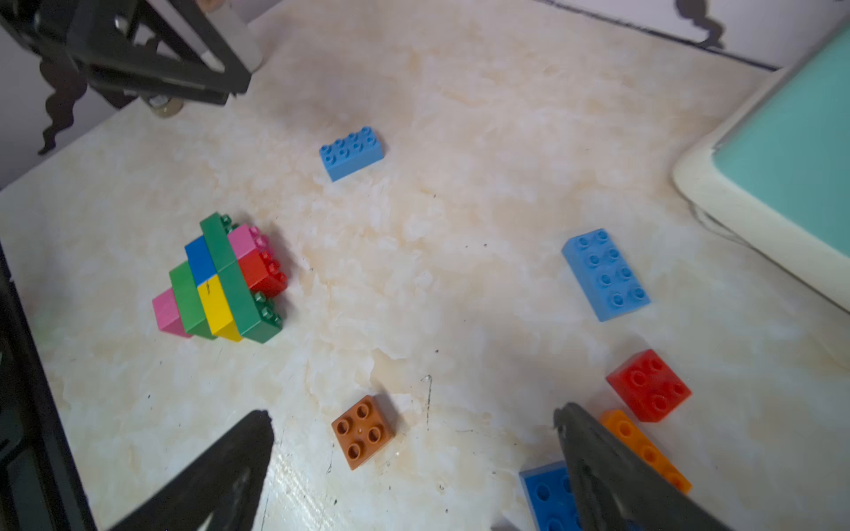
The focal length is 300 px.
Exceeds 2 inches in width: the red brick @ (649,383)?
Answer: no
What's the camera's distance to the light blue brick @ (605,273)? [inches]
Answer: approx. 9.1 inches
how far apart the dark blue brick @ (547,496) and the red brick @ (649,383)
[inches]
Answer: approx. 3.8 inches
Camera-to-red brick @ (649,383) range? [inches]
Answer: approx. 7.8 inches
